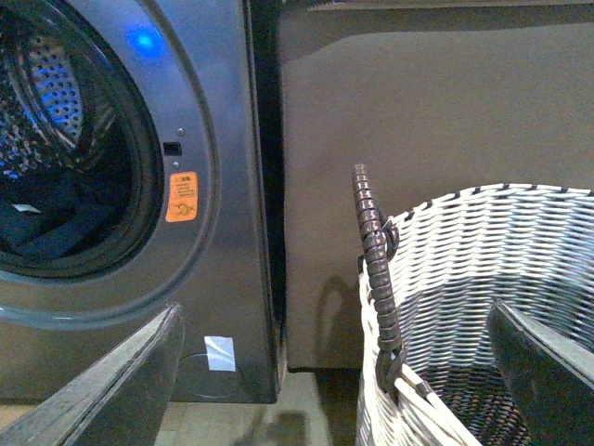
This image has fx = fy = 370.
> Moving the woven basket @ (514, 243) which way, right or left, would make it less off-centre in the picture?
Left
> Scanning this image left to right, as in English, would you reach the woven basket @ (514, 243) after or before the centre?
After
